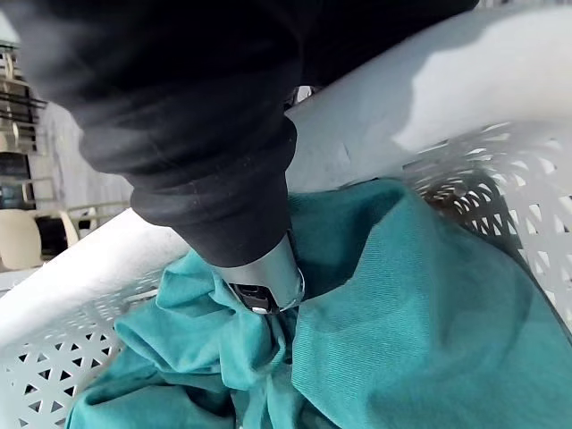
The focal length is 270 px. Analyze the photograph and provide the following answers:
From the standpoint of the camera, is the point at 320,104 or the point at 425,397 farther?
the point at 425,397

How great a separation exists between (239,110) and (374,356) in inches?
3.23

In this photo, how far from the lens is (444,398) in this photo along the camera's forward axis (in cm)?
9.2

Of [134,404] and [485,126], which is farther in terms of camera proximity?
[134,404]

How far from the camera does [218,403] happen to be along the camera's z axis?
15.4 cm

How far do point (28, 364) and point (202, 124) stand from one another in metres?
0.214

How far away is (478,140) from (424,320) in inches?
2.18

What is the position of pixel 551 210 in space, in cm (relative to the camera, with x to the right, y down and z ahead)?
(8.8, -0.4, 8.5)

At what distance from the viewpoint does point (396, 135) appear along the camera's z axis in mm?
68

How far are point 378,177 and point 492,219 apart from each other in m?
0.076

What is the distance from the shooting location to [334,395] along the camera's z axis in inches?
3.49

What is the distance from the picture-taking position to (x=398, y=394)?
0.290ft

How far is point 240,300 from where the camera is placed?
3.36 inches

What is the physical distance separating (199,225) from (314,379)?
0.225ft

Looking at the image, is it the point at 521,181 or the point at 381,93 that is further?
the point at 521,181

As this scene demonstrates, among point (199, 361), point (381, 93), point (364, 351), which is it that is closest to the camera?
point (381, 93)

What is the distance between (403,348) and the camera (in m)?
0.084

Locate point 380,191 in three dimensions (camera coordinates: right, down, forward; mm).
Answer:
(32, -10, 84)

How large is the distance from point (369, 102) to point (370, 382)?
0.274ft

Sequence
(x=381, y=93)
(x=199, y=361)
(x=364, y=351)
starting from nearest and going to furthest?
(x=381, y=93) < (x=364, y=351) < (x=199, y=361)

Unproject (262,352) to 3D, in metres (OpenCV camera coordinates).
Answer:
(-0.006, 0.051, 0.106)

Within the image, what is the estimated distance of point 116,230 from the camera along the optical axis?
93 millimetres

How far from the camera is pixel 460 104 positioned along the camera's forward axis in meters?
0.061
